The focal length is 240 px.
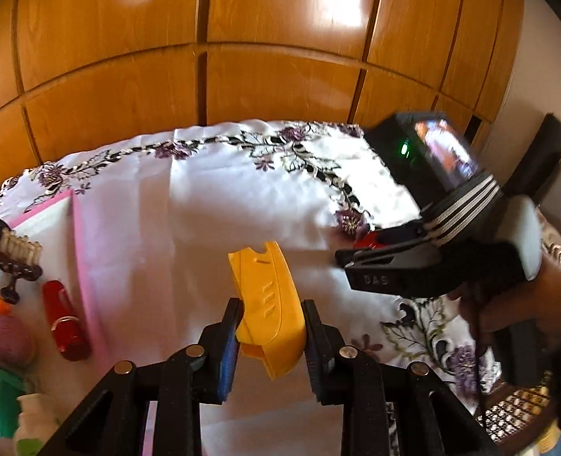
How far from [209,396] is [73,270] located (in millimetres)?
199

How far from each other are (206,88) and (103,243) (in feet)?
1.187

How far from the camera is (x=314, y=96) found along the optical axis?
50.7 centimetres

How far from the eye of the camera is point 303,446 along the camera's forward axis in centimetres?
10.6

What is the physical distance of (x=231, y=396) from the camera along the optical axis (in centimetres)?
12.7

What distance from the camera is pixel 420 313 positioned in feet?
0.633

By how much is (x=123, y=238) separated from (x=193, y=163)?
0.151 metres

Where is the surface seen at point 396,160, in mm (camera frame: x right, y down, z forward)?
(64, -37, 118)

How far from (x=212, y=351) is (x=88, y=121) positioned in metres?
0.501

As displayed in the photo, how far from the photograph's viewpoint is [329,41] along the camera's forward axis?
414mm

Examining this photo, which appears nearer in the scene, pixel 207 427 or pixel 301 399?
pixel 207 427

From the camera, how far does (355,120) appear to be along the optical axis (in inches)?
23.58

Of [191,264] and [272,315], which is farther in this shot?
[191,264]

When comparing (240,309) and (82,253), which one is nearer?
(240,309)

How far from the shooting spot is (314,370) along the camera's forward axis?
7.3 cm

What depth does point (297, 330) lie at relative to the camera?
9.3 centimetres

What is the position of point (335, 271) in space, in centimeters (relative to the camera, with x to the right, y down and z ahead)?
(5.2, 4.0, 22.1)

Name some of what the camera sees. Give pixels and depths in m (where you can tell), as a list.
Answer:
- white embroidered tablecloth [194,223]: 0.235 m
- pink-rimmed tray [80,258]: 0.146 m
- red case [64,325]
- wicker chair [515,415]
- dark hair comb [13,251]
